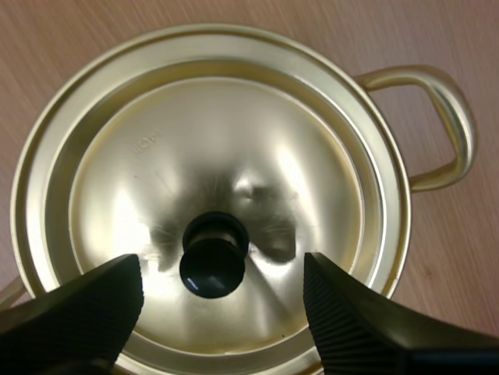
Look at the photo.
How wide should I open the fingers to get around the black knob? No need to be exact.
2 cm
